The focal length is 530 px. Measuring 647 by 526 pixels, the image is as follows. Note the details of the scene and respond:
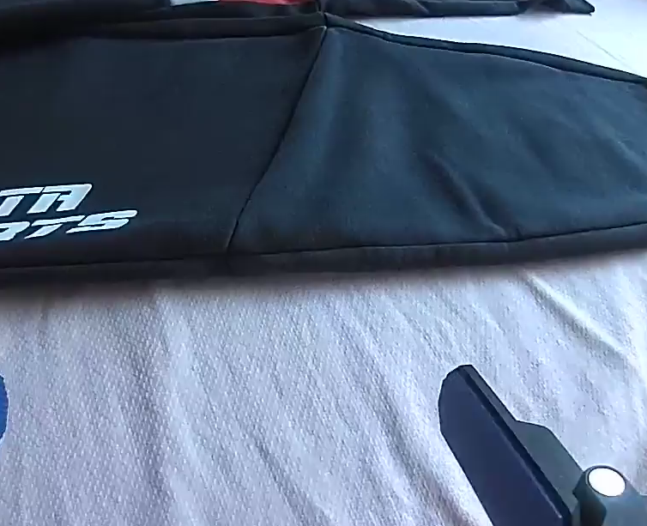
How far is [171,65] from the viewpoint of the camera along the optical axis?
278mm

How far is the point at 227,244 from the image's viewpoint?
0.186m

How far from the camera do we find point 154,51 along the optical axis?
0.289m

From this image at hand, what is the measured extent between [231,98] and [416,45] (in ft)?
0.424

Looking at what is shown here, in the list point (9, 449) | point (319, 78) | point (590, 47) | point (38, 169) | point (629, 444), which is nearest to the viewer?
point (9, 449)

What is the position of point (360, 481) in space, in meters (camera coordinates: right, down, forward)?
(0.013, 0.065, 0.149)

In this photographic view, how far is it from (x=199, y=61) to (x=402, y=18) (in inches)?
6.55

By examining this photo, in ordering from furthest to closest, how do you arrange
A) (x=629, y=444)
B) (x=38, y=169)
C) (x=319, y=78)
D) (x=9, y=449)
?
(x=319, y=78) → (x=38, y=169) → (x=629, y=444) → (x=9, y=449)

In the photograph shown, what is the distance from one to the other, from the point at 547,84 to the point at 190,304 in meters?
0.261

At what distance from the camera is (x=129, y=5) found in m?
0.296

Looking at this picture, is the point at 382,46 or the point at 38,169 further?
the point at 382,46

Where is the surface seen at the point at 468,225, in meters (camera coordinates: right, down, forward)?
(0.060, -0.015, 0.212)

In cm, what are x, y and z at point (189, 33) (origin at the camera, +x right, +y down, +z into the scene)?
(-8.0, -14.3, 30.0)

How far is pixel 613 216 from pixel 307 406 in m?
0.173

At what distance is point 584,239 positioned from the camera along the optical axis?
21.8 centimetres

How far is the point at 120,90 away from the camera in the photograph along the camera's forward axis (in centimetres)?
26.0

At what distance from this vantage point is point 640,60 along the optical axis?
373mm

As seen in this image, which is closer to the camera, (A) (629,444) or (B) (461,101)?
(A) (629,444)

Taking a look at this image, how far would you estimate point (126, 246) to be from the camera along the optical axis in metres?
0.180

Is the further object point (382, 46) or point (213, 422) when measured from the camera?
point (382, 46)

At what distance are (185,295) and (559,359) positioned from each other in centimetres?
14.0

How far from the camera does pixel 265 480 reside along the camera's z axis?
145 mm

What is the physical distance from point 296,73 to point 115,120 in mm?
100
